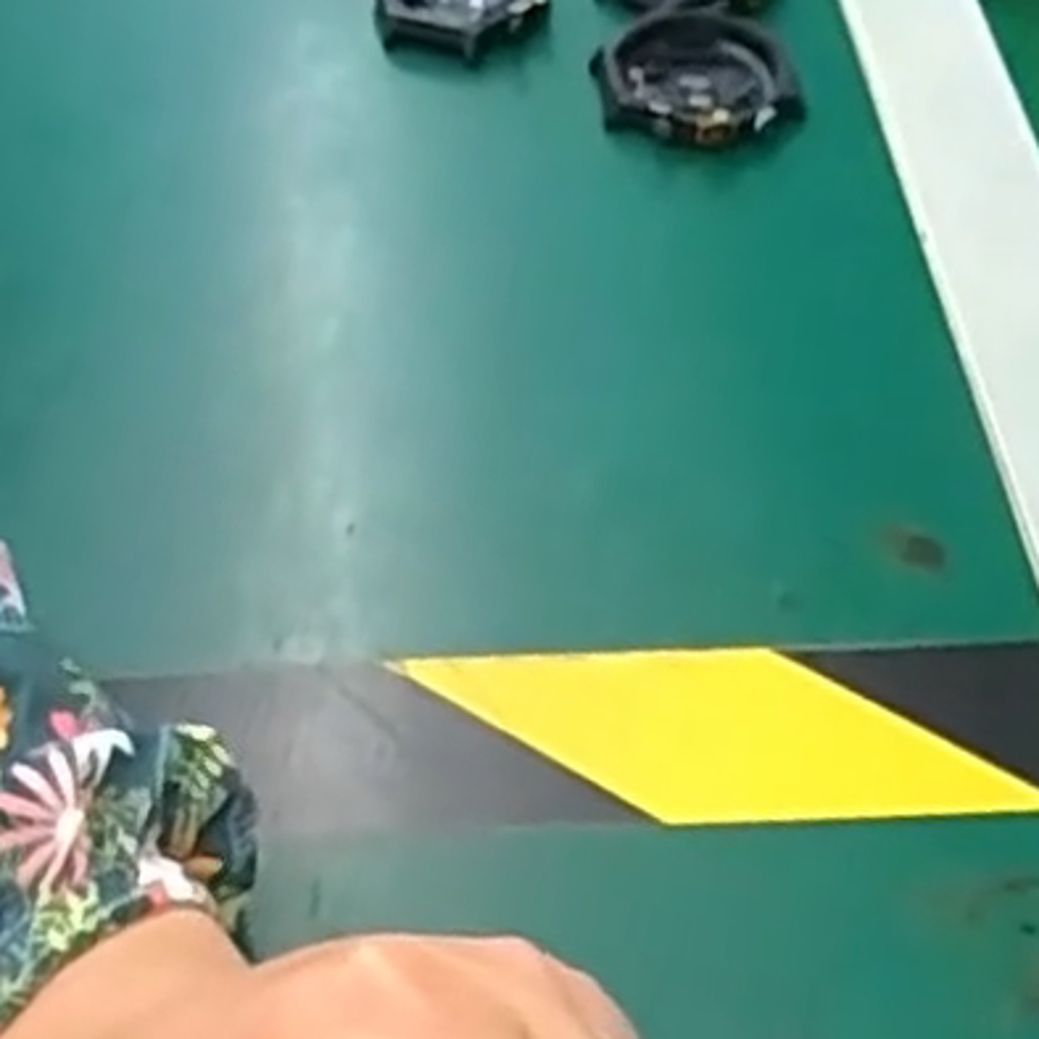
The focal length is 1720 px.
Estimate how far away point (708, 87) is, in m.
0.473
